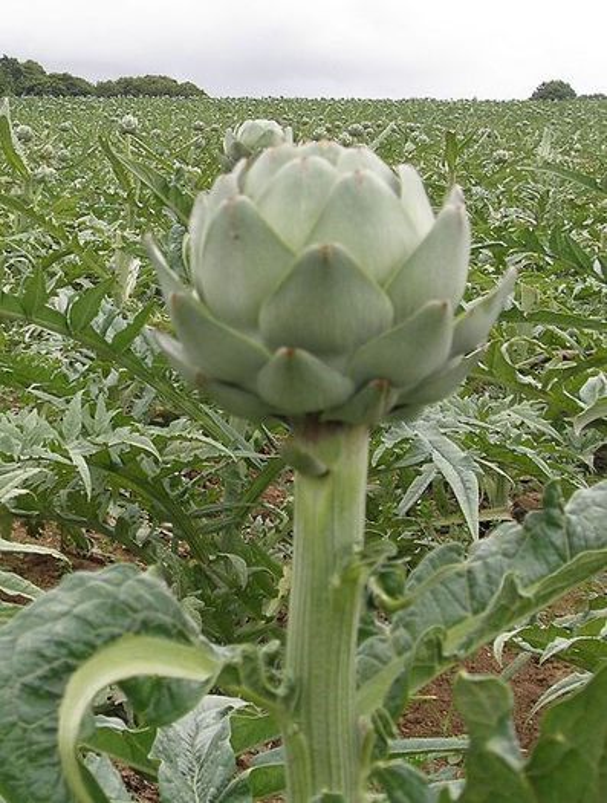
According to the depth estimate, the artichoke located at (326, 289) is 61.7 centimeters from the camera.
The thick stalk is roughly 2.3 centimeters across.
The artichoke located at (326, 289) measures 11.4 centimeters across.
